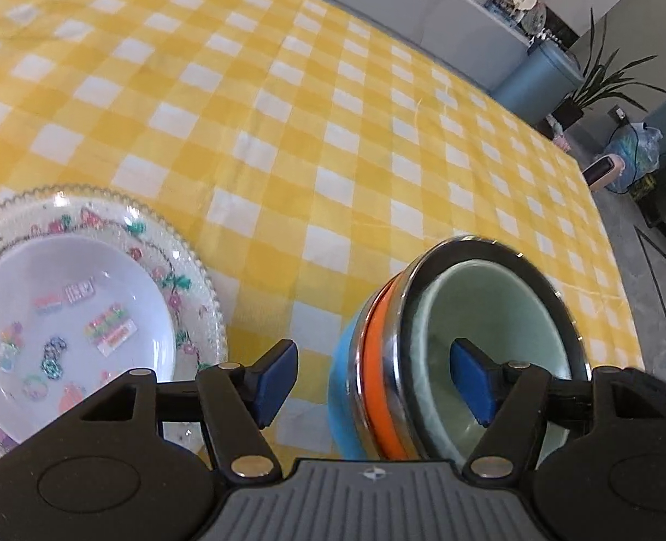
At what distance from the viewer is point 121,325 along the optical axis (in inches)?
6.57

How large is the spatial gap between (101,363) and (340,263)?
158 millimetres

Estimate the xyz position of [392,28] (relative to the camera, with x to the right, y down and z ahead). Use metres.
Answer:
(0.225, -0.999, 1.461)

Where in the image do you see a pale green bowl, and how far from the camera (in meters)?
(486, 301), 0.172 meters

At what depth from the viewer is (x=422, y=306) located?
0.145 meters

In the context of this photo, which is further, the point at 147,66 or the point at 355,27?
the point at 355,27

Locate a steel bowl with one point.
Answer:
(459,251)

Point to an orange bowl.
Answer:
(377, 350)

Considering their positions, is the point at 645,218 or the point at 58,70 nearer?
the point at 58,70

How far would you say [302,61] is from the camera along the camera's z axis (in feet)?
1.162

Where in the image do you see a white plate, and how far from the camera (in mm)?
[71, 318], 157 mm

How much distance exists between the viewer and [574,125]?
1.951 metres

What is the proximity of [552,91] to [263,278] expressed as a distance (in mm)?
1611

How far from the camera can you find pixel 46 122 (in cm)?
20.1

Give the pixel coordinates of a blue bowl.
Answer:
[339, 377]

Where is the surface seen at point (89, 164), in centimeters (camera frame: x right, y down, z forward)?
(-14.8, -6.1, 20.7)

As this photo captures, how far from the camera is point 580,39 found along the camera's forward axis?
1513 millimetres

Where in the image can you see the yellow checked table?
(317, 104)

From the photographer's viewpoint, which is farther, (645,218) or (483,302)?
(645,218)

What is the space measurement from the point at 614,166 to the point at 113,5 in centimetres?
197.7

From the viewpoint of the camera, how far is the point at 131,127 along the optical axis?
232mm

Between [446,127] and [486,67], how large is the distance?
143.5cm

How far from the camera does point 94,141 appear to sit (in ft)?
0.704
